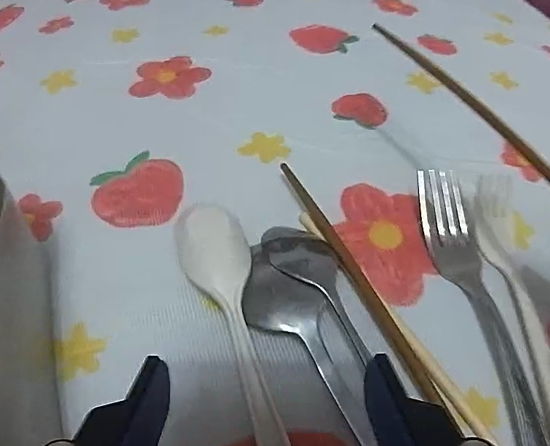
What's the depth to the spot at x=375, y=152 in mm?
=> about 249 millimetres
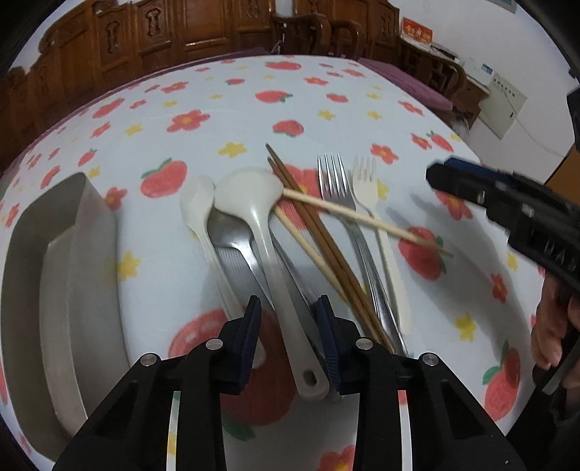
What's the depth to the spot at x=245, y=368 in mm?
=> about 74 millimetres
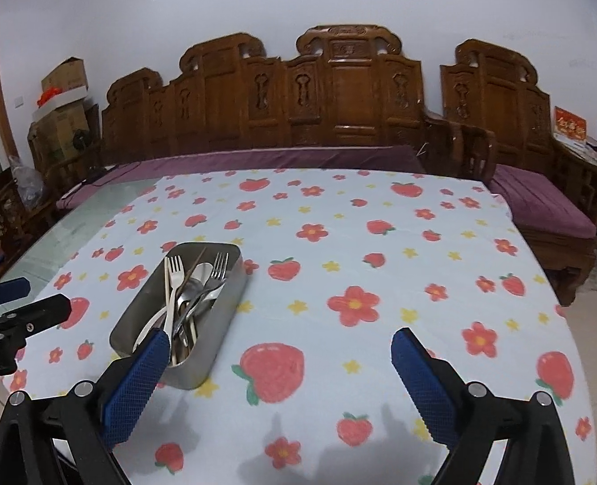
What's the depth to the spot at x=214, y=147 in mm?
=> about 1443 millimetres
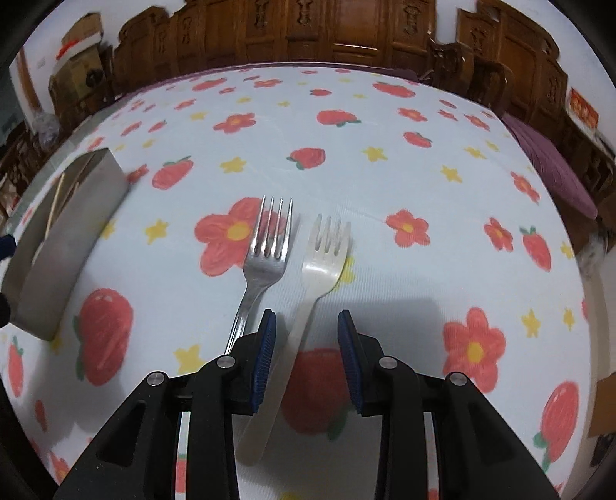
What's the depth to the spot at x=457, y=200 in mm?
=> about 178 millimetres
